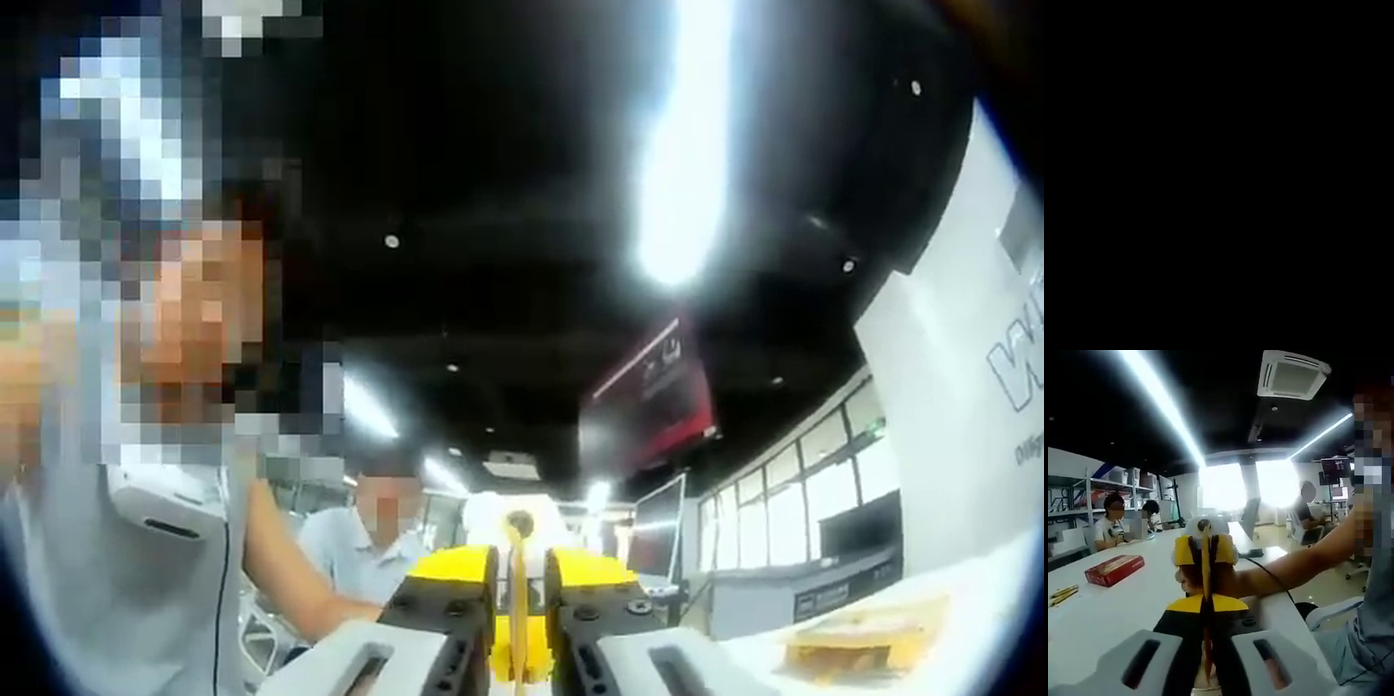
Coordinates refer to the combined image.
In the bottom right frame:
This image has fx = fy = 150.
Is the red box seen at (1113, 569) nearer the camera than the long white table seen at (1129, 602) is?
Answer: no
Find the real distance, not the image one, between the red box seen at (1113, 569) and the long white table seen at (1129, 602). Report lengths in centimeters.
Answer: The distance is about 19.5 cm.
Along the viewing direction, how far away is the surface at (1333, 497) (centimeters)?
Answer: That's 215.4 cm.
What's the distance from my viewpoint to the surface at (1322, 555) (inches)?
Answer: About 13.0 in.
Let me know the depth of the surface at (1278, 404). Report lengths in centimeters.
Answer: Somewhere near 216.5 cm.
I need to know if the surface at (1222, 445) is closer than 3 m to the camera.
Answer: no
